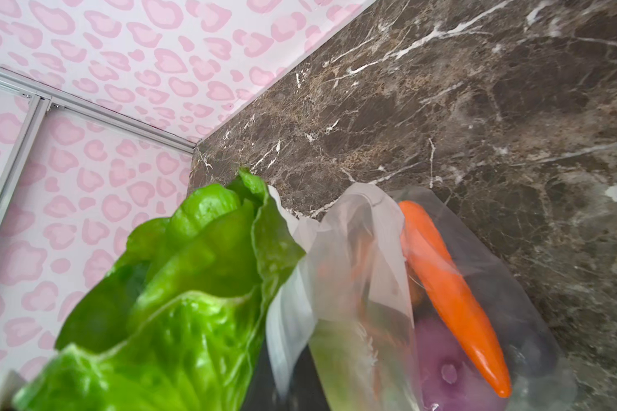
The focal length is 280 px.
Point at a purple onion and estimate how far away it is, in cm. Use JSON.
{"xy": [459, 397], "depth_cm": 18.7}
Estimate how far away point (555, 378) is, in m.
0.196
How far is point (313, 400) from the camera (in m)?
0.061
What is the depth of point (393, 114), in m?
0.365
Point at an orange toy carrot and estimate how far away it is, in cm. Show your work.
Location: (456, 306)
Endpoints: (436, 309), (470, 290)
Size in the image = sqrt((470 - 436)**2 + (309 - 290)**2) = 39 px
Real size ~ 2.8 cm
Depth = focal length * real size / size in the image = 280 * 2.8 / 39 = 20.1 cm
